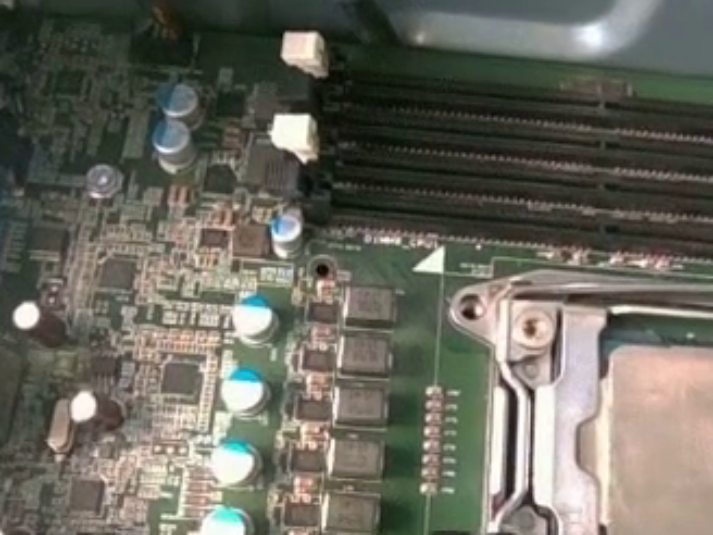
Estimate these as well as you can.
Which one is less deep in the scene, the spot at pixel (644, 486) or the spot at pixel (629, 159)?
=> the spot at pixel (644, 486)
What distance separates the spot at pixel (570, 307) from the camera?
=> about 17.7 centimetres
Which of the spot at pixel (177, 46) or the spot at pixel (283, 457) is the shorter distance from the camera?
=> the spot at pixel (283, 457)
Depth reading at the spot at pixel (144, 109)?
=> about 19.8 centimetres
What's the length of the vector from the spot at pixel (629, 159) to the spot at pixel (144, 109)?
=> about 11.1 centimetres
